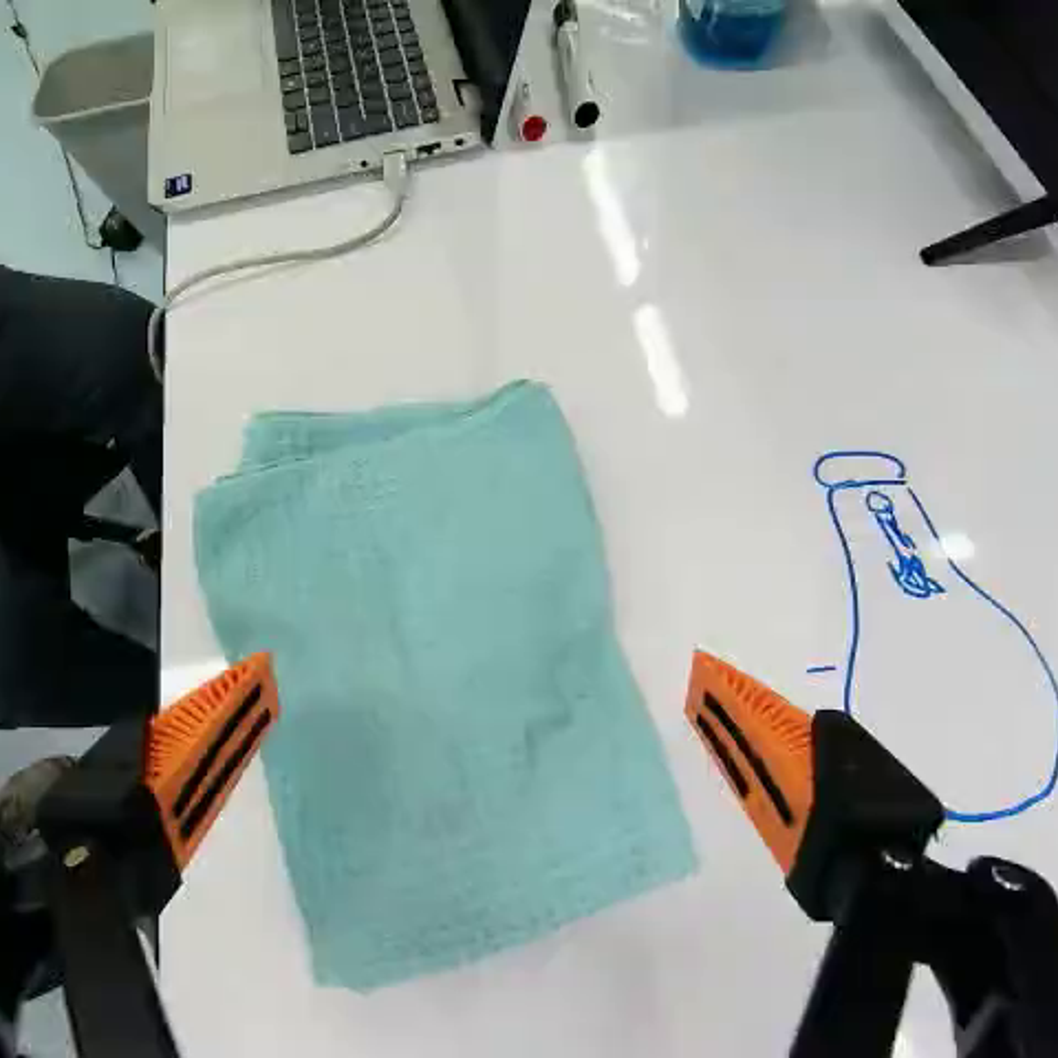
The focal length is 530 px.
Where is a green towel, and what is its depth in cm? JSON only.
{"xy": [441, 684], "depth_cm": 22.3}
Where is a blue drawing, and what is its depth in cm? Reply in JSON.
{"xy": [911, 578], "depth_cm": 24.2}
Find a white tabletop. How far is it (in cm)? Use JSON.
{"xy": [741, 331], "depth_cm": 29.1}
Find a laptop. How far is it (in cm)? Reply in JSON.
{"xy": [336, 100], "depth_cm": 35.7}
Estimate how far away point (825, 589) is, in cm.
24.3
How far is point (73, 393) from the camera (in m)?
0.55
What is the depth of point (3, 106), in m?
1.68
